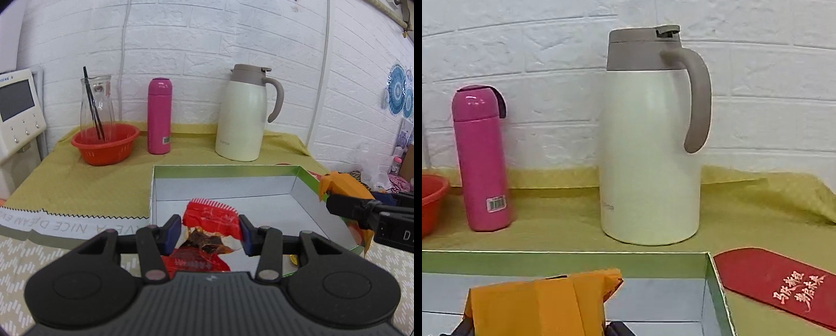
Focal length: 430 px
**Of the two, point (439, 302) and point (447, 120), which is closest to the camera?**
Point (439, 302).

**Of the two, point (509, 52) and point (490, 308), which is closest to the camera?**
Point (490, 308).

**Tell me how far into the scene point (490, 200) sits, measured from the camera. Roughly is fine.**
56 cm.

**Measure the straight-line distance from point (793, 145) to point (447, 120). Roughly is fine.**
53 cm.

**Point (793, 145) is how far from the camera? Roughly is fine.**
61 cm.

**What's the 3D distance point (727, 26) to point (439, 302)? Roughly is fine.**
50 cm.

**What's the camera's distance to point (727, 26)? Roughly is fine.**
57 cm.

